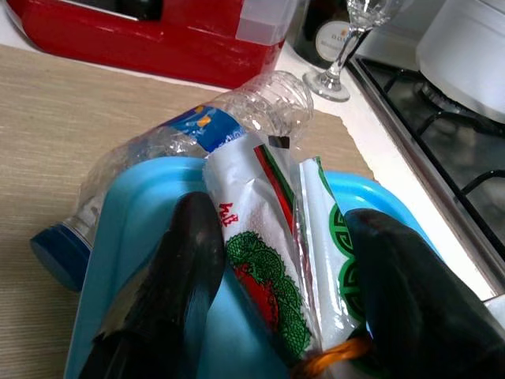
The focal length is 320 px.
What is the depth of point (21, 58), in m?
0.260
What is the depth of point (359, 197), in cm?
15.1
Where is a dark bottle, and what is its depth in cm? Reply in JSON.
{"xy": [318, 43], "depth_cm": 41.2}
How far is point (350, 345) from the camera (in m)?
0.069
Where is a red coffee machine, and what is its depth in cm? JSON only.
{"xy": [219, 43], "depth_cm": 28.5}
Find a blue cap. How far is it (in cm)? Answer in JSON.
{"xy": [60, 250], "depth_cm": 12.7}
